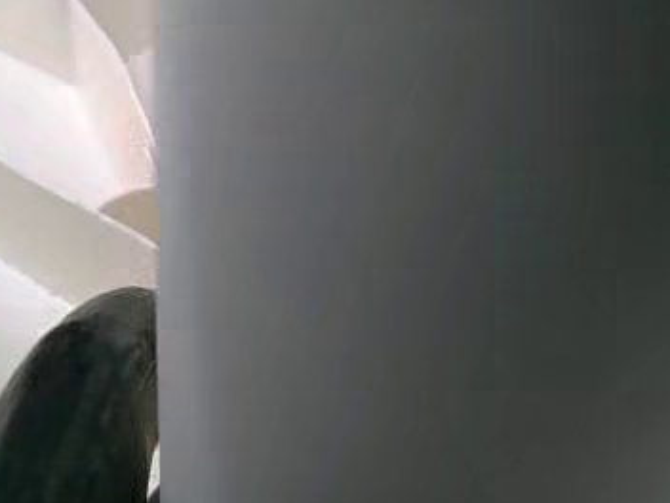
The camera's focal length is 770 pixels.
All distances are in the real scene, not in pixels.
**Question:** Distance of pixel (96, 378) relative to pixel (120, 448)?
**Answer:** ~7 millimeters

**Question:** Guess how far pixel (96, 378) is from the lens.
**Answer:** ~67 millimeters

**Question:** How far into the scene is pixel (111, 414), counting from the camera?
**Answer:** ~64 millimeters

**Question:** How far from the camera would you say pixel (120, 448) is?
**Answer:** ~63 millimeters

**Question:** What is the Euclidean distance between pixel (80, 387) and pixel (27, 362)?
**Answer:** ~8 millimeters

**Question:** What's the distance between pixel (128, 313) and pixel (111, 414)?
**Answer:** ~13 millimeters

**Question:** Compute the depth of pixel (69, 462) in camera coordinates.
**Answer:** ~60 millimeters

**Question:** Camera distance of pixel (128, 313)?
**Answer:** ~74 millimeters

